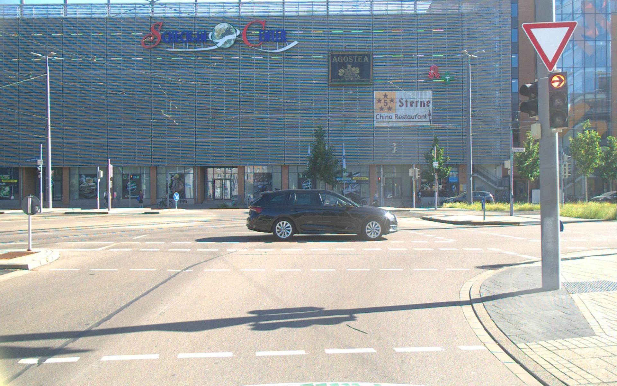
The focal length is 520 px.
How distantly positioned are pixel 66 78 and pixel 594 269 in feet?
216

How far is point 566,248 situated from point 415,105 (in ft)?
164

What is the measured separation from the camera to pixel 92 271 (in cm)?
950

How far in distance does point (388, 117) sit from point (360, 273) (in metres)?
54.2

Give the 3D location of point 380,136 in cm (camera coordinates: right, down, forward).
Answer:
(802, -618, 6270)

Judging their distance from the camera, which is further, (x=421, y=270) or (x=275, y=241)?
(x=275, y=241)

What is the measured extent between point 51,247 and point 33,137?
57.4 metres

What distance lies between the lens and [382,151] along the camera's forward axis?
2461 inches

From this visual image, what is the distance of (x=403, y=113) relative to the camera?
2456 inches

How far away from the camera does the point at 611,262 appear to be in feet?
35.1

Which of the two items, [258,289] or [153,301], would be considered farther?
[258,289]

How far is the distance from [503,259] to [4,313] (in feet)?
31.9

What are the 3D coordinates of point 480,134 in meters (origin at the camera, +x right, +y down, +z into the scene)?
(20.72, -6.52, 64.36)

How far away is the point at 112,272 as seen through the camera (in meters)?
9.24

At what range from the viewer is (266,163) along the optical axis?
6262cm

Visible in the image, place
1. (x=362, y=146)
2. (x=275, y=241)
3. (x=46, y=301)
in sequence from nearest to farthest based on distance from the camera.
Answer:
(x=46, y=301)
(x=275, y=241)
(x=362, y=146)

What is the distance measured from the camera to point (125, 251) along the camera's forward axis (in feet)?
40.6

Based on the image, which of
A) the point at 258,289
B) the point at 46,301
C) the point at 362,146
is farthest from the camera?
the point at 362,146

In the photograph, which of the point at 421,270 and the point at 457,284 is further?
the point at 421,270

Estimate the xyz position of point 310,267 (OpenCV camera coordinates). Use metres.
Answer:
(-0.06, 1.49, 10.42)

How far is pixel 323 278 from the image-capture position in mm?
9147

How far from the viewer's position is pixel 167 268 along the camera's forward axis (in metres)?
9.99

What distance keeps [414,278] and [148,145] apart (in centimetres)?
5851
